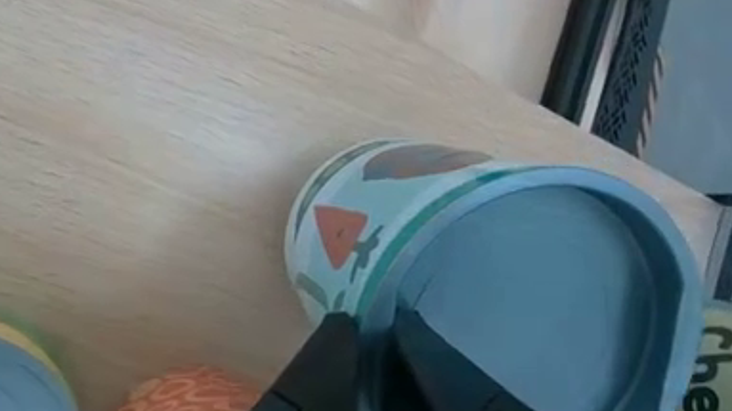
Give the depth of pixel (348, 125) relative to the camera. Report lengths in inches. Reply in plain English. From where the picture was taken, pixel (348, 125) is about 7.2 in away.
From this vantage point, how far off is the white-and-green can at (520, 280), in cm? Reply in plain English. The white-and-green can at (520, 280) appears at a camera distance of 11.7 cm.
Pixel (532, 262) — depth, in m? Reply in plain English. Seen from the camera, pixel (532, 262) lies at a depth of 0.117 m.
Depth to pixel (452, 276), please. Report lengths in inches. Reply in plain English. From where the picture was taken, pixel (452, 276) is about 4.5 in away.
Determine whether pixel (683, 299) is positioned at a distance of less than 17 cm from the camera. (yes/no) Yes.
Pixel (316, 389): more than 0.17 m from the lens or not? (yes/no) No.
